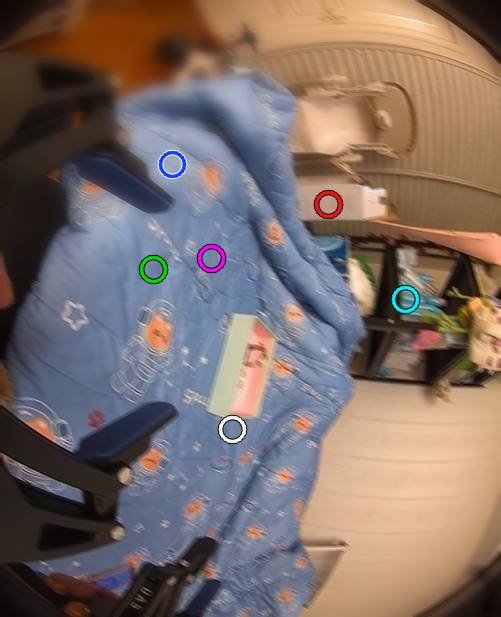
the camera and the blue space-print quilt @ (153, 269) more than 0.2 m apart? Yes
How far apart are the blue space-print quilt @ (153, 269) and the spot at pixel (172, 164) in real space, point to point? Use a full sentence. The blue space-print quilt @ (153, 269) and the spot at pixel (172, 164) are 0.145 m apart.
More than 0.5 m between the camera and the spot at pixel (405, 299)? Yes
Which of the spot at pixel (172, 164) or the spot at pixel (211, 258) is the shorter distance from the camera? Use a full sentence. Looking at the spot at pixel (172, 164) and the spot at pixel (211, 258), the camera sits closer to the spot at pixel (172, 164).
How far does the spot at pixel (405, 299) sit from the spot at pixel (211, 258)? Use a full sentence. Measured point to point, the spot at pixel (211, 258) and the spot at pixel (405, 299) are 0.897 m apart.
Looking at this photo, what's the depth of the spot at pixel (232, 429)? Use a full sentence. Measured from the camera, the spot at pixel (232, 429) is 0.508 m away.
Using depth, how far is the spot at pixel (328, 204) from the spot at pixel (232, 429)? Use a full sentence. The real-world distance between the spot at pixel (328, 204) and the spot at pixel (232, 429) is approximately 0.686 m.
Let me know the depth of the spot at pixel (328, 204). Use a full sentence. The estimated depth of the spot at pixel (328, 204) from the camera is 0.648 m.
